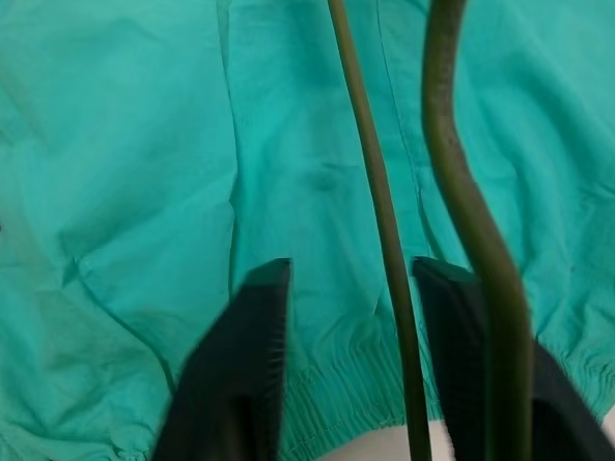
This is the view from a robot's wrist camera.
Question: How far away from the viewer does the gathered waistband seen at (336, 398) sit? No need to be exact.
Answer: Maybe 14 cm.

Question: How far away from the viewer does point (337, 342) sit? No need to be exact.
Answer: Maybe 13 cm.

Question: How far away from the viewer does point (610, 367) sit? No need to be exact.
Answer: Maybe 16 cm.

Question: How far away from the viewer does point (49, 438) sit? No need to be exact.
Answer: Maybe 13 cm.

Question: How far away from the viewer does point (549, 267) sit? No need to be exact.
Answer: Maybe 16 cm.

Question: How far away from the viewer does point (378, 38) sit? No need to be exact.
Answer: Maybe 15 cm.

